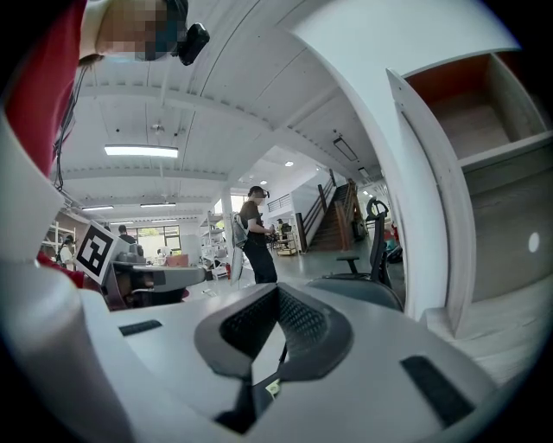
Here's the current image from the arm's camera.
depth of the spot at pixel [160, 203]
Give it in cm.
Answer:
332.5 cm
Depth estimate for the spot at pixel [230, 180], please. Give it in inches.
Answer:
131.1 in
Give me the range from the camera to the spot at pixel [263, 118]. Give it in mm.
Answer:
1790 mm
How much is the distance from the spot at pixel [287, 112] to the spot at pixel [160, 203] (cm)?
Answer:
436.0 cm
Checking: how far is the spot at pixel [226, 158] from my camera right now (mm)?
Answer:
2712 mm
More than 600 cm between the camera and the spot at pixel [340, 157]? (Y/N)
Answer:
N
